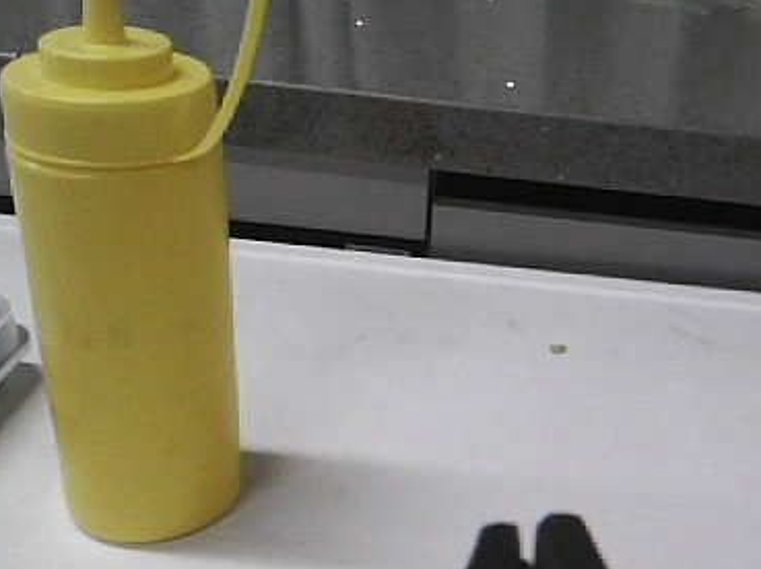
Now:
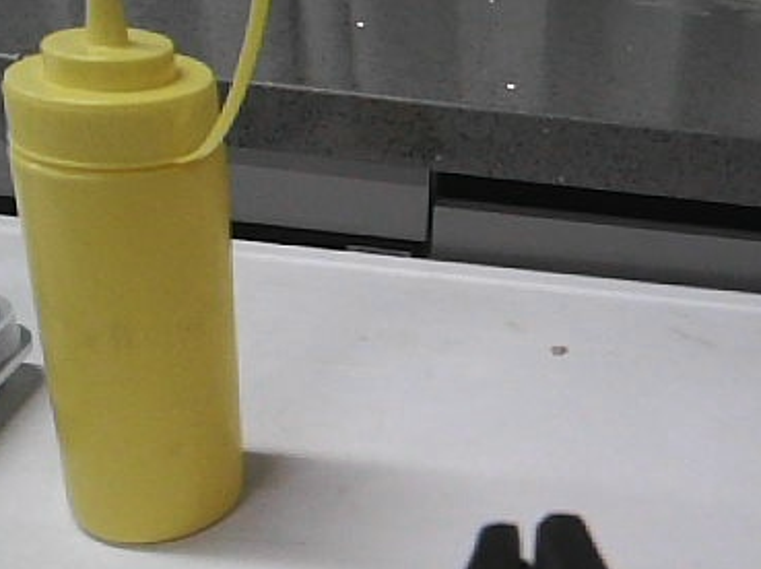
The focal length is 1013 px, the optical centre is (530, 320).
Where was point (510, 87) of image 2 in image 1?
[509, 86]
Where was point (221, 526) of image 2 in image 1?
[219, 526]
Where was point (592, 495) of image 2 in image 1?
[593, 495]
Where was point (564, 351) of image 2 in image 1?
[563, 350]
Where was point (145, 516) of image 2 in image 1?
[143, 515]
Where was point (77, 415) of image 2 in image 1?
[75, 414]
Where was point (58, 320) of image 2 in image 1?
[55, 319]
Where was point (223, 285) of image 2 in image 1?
[221, 284]
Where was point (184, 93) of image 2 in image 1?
[182, 92]
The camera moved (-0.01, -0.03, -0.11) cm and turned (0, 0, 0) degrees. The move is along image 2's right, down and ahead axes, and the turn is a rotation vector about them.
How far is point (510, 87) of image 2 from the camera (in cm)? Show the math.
Same point in image 1: (509, 86)
Lens distortion: small
Without the rotation = (509, 86) rotated by (0, 0, 0) degrees = (509, 86)
Parallax in x = 509 - 510 = -1 px, too small to triangulate
Depth by eye ≈ 58.7 cm
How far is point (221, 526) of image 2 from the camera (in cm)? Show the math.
Same point in image 1: (219, 526)
Lens distortion: small
Without the rotation = (219, 526) rotated by (0, 0, 0) degrees = (219, 526)
Parallax in x = 219 - 221 = -2 px, too small to triangulate
Depth by eye ≈ 37.8 cm
